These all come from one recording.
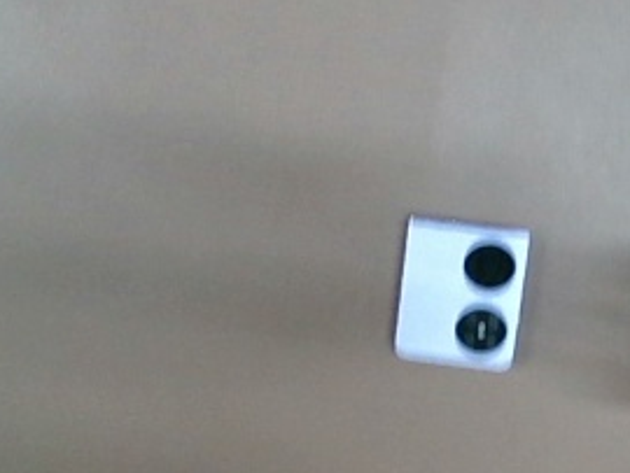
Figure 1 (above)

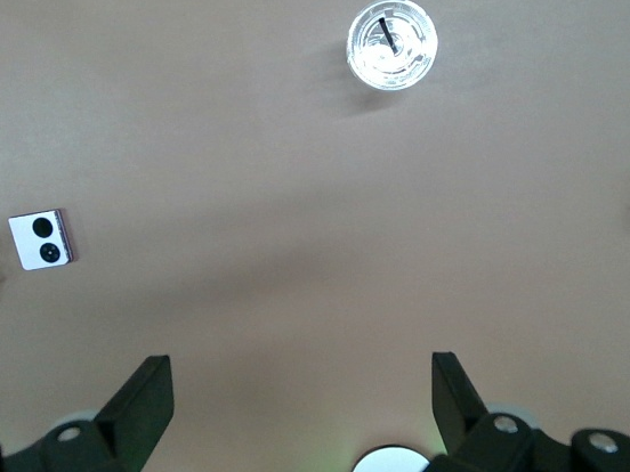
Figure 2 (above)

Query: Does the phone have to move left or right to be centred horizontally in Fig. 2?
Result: Right
